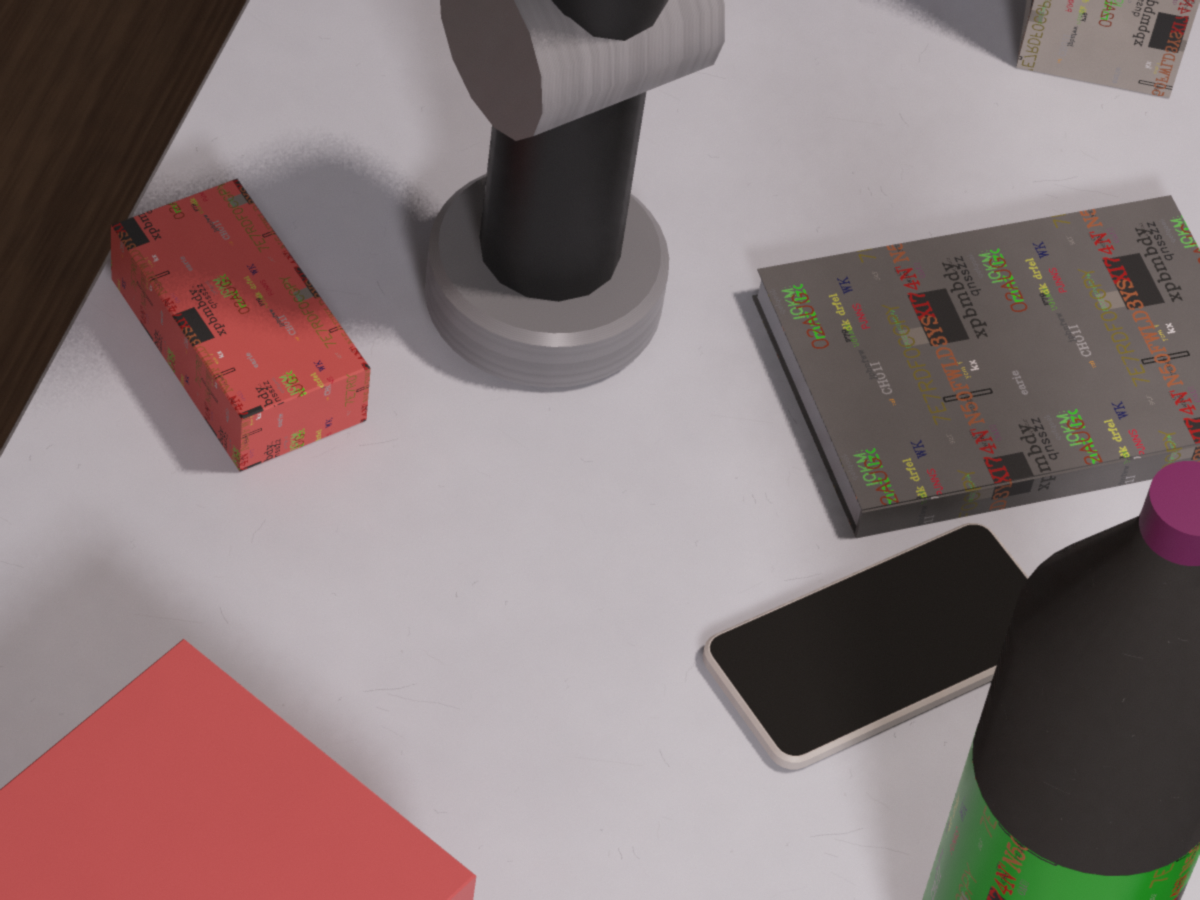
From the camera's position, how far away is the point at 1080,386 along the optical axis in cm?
160.5

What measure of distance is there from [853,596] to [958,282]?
0.171 m

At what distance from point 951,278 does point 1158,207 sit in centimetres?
10.7

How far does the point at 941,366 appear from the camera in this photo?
1605mm

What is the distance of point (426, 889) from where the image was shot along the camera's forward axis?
4.396 ft

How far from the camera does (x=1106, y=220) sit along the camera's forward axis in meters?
1.666

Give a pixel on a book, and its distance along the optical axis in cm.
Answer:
(995, 362), 160.9 cm

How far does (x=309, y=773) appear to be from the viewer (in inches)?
53.73

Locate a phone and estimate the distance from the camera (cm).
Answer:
(870, 646), 152.4 cm

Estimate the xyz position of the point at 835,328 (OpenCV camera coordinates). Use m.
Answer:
(0.100, -0.052, 1.612)

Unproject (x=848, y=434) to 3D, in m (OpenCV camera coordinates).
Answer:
(0.103, -0.006, 1.577)

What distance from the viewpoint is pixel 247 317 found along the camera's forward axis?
5.122 ft

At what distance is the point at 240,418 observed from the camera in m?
1.530

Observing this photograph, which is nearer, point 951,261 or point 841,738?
point 841,738

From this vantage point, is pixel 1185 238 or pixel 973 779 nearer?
pixel 973 779

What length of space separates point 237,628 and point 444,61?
0.327 m

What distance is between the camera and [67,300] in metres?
2.788

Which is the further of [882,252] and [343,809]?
[882,252]

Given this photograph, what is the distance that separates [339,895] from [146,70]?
1.685 metres
